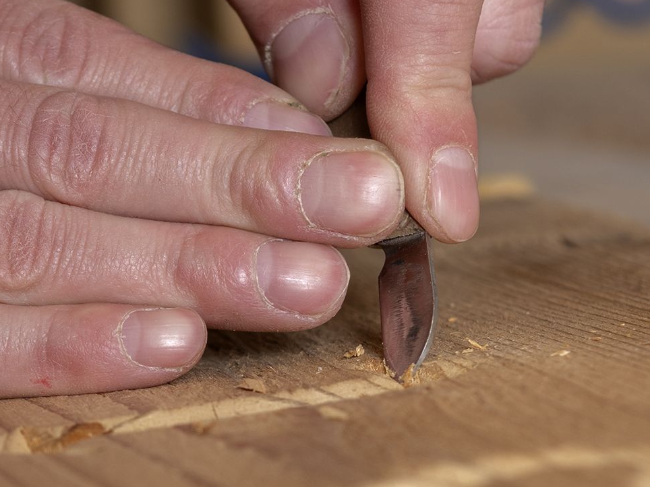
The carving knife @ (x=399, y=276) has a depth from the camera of 275 millimetres.
